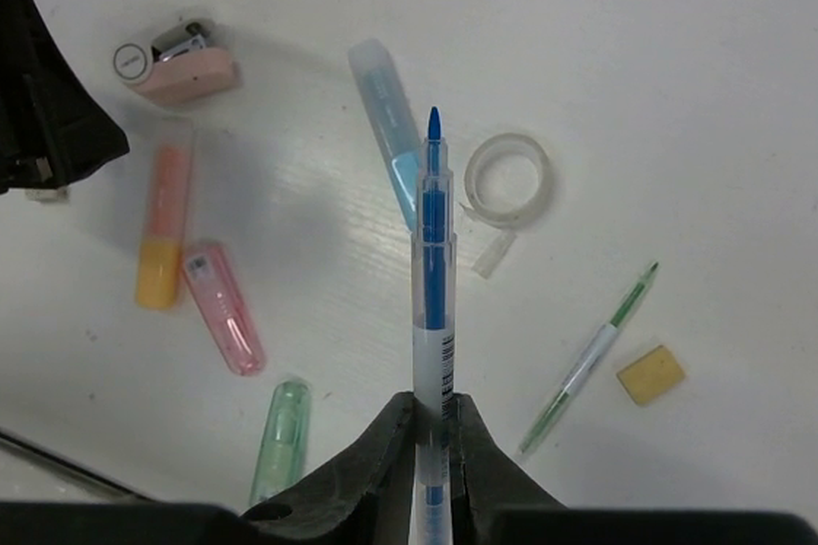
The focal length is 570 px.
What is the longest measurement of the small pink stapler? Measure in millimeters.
63 mm
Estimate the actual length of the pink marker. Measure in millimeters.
86 mm
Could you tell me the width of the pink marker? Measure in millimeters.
26 mm
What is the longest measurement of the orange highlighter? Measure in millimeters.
119 mm
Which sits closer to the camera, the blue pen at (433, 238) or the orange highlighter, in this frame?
The blue pen
